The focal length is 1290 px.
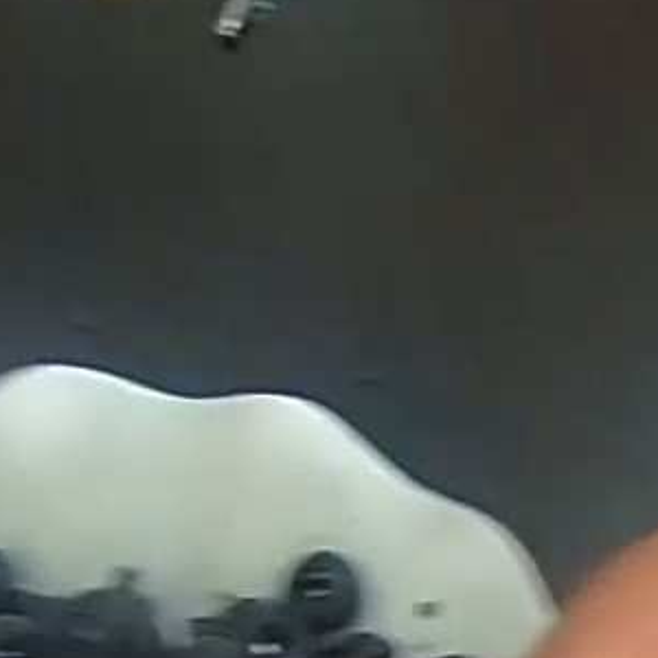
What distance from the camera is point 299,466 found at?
25.2 cm

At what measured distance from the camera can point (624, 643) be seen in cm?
15.1

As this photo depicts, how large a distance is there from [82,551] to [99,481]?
1.4 cm

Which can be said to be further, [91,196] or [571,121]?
[571,121]

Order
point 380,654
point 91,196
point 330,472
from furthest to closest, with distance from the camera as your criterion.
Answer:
1. point 91,196
2. point 330,472
3. point 380,654

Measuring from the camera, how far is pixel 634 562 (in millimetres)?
163

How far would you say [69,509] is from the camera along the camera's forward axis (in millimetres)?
254

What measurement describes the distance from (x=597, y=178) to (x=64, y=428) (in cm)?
59.6

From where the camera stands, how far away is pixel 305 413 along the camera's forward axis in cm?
25.3

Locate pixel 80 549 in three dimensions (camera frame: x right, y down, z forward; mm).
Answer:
(-48, 43, 253)

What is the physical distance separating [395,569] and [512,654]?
2.8 cm

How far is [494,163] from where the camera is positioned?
765mm

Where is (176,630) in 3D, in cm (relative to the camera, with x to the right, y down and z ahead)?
(-2.8, 5.6, 24.0)

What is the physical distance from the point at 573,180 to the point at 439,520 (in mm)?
587

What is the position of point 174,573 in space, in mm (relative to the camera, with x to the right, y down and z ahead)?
(-30, 47, 252)

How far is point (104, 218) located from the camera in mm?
480

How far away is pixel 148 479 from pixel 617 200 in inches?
24.09

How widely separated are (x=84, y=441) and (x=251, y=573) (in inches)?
1.66

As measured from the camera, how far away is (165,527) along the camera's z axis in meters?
0.25

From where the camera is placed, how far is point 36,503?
0.833 ft

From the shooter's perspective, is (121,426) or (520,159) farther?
(520,159)

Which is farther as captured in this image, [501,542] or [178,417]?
[178,417]

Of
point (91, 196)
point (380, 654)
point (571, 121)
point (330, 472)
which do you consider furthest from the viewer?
point (571, 121)
